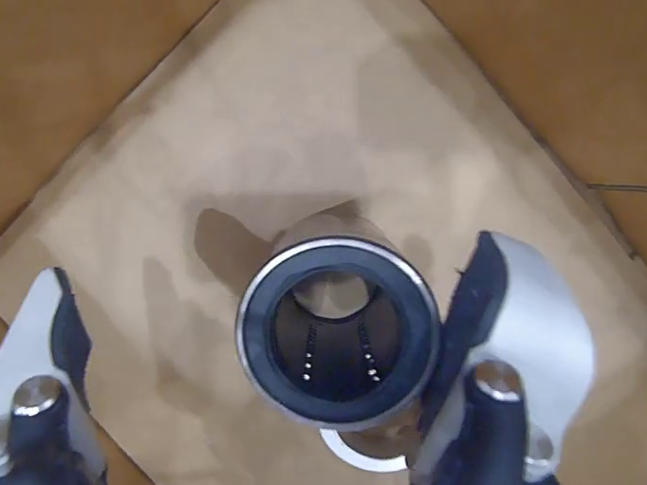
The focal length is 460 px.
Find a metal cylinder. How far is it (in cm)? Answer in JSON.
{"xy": [338, 324], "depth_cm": 17.4}
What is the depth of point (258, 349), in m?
0.11
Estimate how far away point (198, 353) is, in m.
0.20
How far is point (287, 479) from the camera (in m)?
0.20
